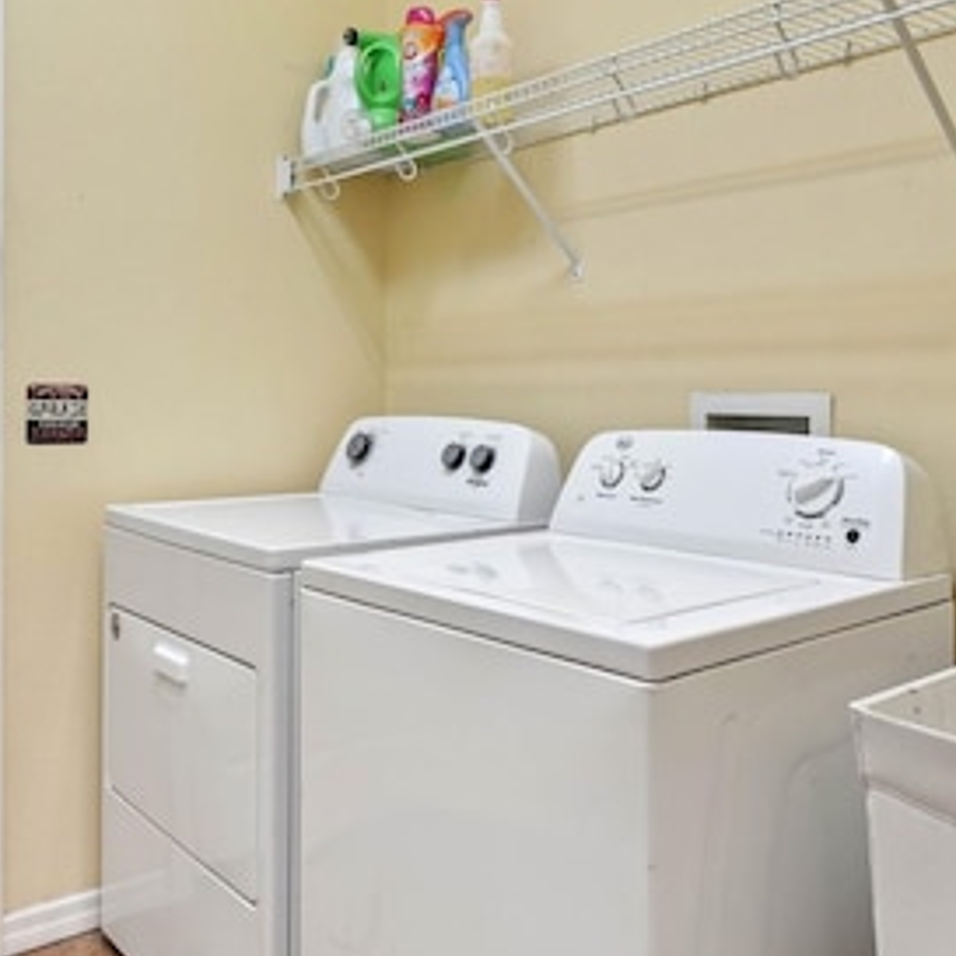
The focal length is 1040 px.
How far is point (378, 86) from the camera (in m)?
2.156
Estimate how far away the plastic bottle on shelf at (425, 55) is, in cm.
207.8
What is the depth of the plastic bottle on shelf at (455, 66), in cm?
205.7
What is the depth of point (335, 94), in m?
2.252
